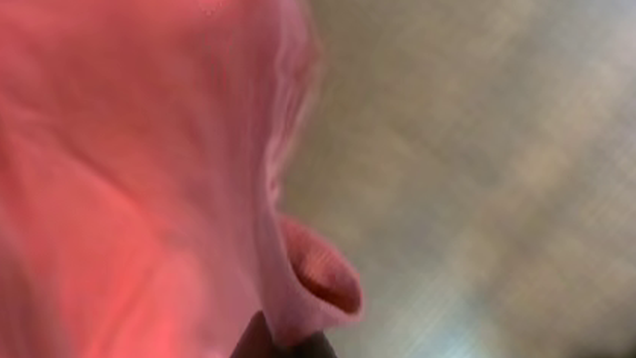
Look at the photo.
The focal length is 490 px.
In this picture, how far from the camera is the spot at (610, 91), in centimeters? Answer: 18.5
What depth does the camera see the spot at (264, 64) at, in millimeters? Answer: 216
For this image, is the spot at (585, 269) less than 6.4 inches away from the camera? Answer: No.
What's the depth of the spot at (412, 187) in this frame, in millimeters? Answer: 223
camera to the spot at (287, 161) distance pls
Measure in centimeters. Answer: 23.6
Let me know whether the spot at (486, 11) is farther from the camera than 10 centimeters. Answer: Yes.
